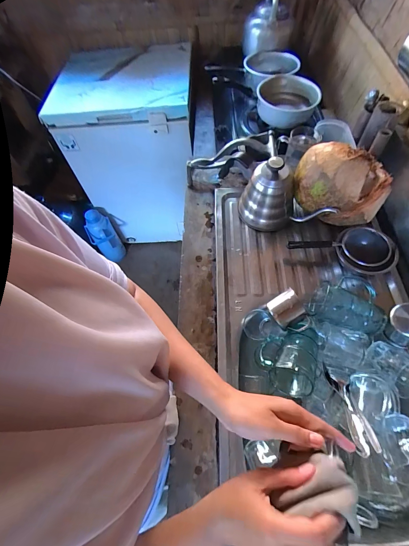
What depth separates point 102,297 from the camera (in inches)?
10.11

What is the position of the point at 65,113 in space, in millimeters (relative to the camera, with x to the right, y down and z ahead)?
(-554, -634, 1094)

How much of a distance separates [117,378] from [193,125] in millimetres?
1139

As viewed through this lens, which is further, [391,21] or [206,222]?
[391,21]

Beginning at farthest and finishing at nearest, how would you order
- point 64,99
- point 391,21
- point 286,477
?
point 64,99 > point 391,21 > point 286,477

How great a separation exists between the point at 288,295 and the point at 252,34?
116.8 cm

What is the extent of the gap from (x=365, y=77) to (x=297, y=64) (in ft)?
0.792

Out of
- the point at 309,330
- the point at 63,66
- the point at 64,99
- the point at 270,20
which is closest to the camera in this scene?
the point at 309,330

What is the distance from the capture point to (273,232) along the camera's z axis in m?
0.693

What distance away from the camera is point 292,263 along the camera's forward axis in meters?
0.665

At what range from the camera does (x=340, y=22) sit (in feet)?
3.605

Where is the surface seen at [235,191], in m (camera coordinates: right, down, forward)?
(0.086, -0.226, 0.758)

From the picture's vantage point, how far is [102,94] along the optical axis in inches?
44.71

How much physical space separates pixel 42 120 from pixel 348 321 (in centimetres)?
132.1

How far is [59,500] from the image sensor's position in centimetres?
16.5

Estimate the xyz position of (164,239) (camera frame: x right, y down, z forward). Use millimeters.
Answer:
(-249, -209, 1729)

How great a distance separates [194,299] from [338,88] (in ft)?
3.417

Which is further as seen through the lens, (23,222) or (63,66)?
(63,66)

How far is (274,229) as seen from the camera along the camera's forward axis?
2.254ft

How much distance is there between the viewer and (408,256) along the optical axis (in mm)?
625

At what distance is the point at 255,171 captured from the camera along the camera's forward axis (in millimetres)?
632

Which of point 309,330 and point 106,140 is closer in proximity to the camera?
point 309,330

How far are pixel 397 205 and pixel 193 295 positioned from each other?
0.557 m
